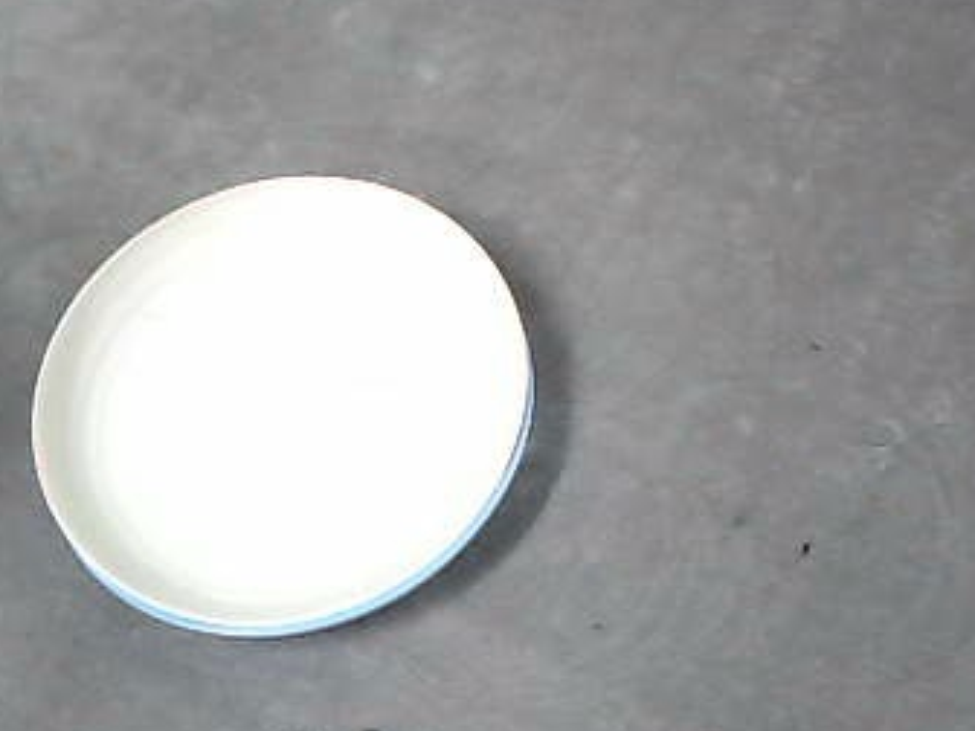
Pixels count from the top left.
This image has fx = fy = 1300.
Is the white plate at (x=280, y=393)'s width under 17 inches? (Y/N) Y
Camera distance of the white plate at (x=280, y=393) (inches)? Reply in plain English. The image puts the white plate at (x=280, y=393) at a depth of 21.3 inches.
what depth is the desk at (x=828, y=207) at
Report lengths in inches. Reply in plain English. The depth of the desk at (x=828, y=207) is 21.1 inches.
